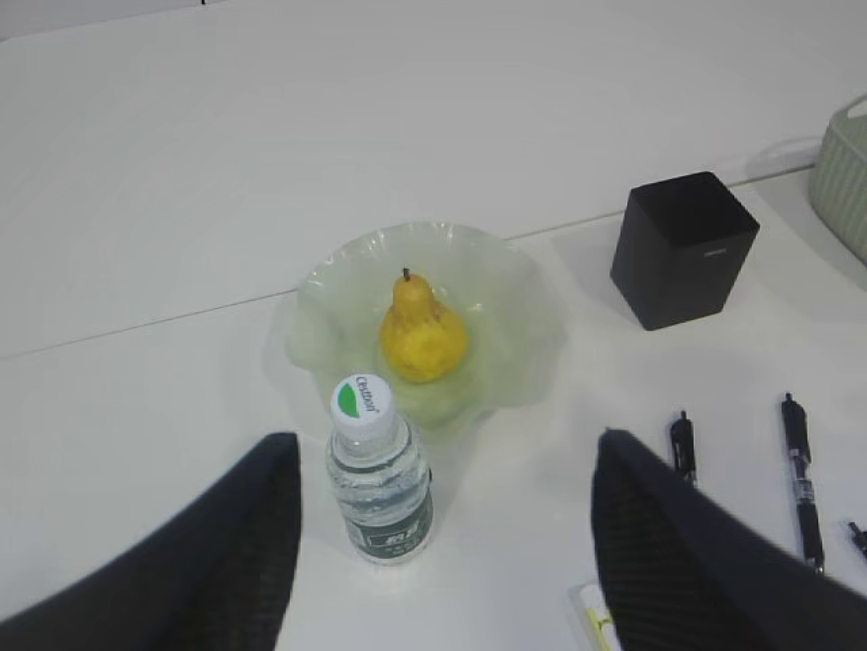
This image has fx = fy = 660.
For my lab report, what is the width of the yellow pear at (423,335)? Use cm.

The true width of the yellow pear at (423,335) is 6.8 cm.

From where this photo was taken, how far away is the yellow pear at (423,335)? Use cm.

The yellow pear at (423,335) is at a depth of 51.0 cm.

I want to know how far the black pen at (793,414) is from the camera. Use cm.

The black pen at (793,414) appears at a camera distance of 51.2 cm.

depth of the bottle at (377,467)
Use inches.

The bottle at (377,467) sits 14.1 in from the camera.

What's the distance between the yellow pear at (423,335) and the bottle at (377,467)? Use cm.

The distance of the yellow pear at (423,335) from the bottle at (377,467) is about 16.7 cm.

